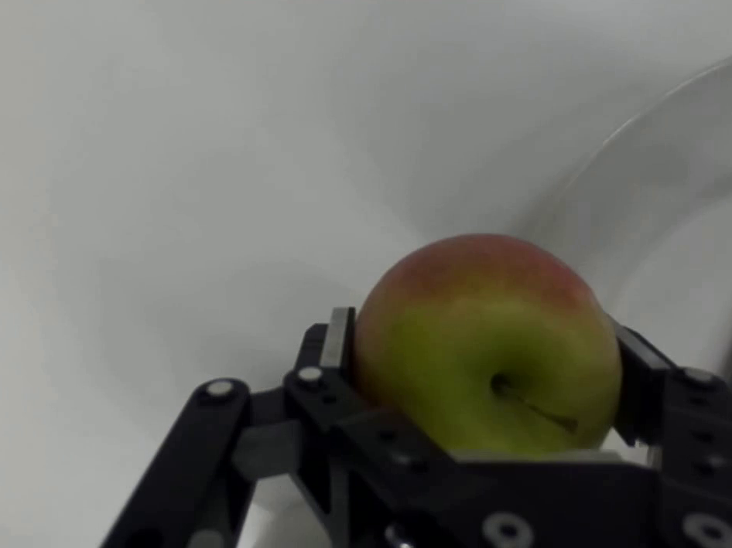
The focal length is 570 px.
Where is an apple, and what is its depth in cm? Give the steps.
Location: (476, 324)
Opposite edges: (355, 340), (618, 351)
Size in pixels = √((618 − 355)² + (351 − 340)²) = 263 px
Real size ≈ 6.2 cm
Depth = focal length × real size ÷ size in pixels = 570 × 6.2 ÷ 263 = 13.4 cm
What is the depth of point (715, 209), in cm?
21.4
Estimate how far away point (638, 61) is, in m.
0.214
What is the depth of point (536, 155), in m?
0.219
